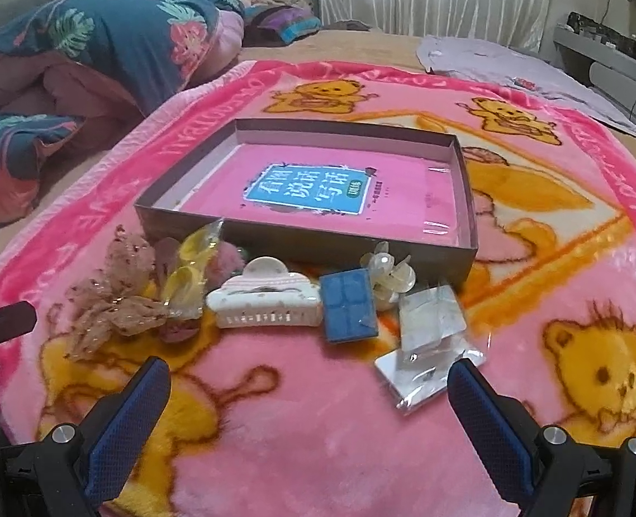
camera-to-pink blanket at x=312, y=459 distance - 167 millimetres
camera depth of the spot at x=477, y=485 - 148 millimetres
sensor-to-spot at x=203, y=51 distance - 595 millimetres
est. distance the pink blanket at x=312, y=459 to the spot at x=146, y=488 - 114 millimetres
estimated 3D distance, the spot at x=235, y=322 to the spot at x=477, y=485 - 185 millimetres
the spot at x=495, y=146 depth - 449 millimetres
